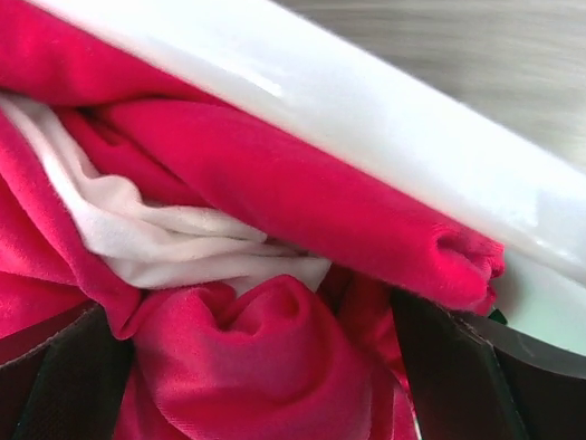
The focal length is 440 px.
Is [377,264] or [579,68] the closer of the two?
[377,264]

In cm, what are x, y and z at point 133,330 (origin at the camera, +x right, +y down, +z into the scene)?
(-4.3, 2.9, 11.5)

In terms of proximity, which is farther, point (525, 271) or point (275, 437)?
point (525, 271)

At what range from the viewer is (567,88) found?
0.484ft

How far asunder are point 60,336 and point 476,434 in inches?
3.39

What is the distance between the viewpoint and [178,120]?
4.13 inches

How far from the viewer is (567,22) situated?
0.140 m

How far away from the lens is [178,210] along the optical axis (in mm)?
111

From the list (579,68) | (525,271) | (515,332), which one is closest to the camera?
(515,332)

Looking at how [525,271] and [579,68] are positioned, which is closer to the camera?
[579,68]

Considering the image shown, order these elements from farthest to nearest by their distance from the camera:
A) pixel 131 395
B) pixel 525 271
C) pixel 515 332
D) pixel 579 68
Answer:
pixel 525 271, pixel 579 68, pixel 131 395, pixel 515 332

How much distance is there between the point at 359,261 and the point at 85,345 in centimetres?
6.6

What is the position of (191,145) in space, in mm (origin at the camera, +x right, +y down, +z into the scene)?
(-24, -17, 103)

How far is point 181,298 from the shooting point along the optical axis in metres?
0.111

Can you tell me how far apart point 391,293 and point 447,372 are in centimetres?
4.2

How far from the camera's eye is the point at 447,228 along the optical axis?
4.18 inches

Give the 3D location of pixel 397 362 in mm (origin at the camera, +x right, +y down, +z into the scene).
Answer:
(32, 43, 132)

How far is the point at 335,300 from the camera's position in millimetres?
135

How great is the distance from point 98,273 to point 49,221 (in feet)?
0.055

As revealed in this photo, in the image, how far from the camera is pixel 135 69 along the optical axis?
10.5 cm

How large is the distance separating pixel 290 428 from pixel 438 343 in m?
0.041

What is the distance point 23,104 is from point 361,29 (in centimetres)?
10.5

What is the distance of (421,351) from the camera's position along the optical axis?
0.382 ft
